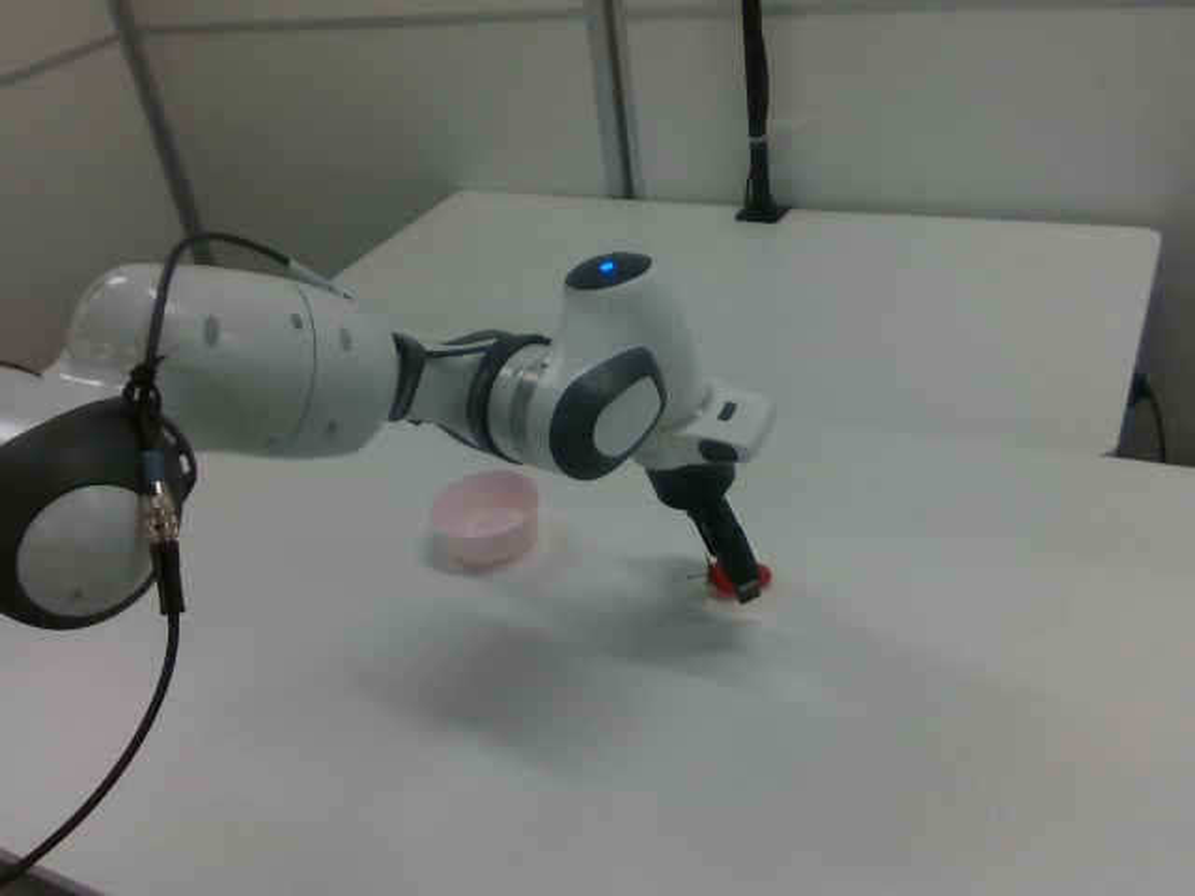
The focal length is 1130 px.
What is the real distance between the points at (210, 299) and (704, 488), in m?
0.472
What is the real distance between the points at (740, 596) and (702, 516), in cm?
9.6
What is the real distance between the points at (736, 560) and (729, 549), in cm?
1.4
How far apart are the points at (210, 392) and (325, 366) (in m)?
0.067
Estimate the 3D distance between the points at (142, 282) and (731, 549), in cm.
53.5
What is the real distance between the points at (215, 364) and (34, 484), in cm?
12.3
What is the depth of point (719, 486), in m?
0.971
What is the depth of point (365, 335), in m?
0.680
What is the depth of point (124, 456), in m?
0.553
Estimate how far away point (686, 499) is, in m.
0.970
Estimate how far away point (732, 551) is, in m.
0.968
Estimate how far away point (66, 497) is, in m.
0.529
